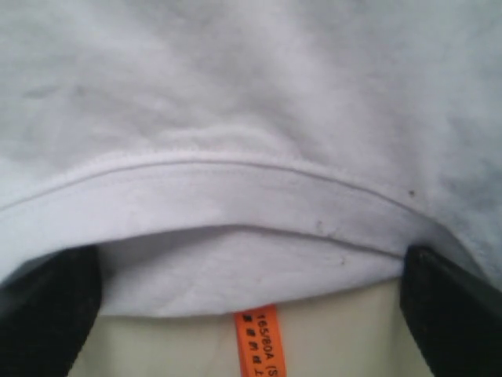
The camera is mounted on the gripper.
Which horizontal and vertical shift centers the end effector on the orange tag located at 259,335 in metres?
right by 0.001 m / down by 0.017 m

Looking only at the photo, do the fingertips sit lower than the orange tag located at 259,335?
no

